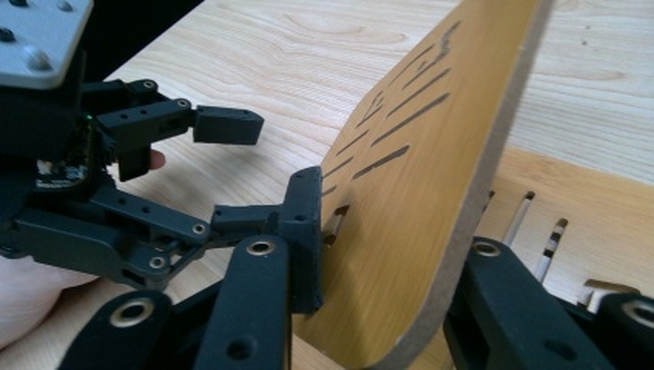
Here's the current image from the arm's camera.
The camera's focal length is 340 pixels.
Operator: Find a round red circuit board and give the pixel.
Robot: not in view
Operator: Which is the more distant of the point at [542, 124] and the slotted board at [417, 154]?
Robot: the point at [542, 124]
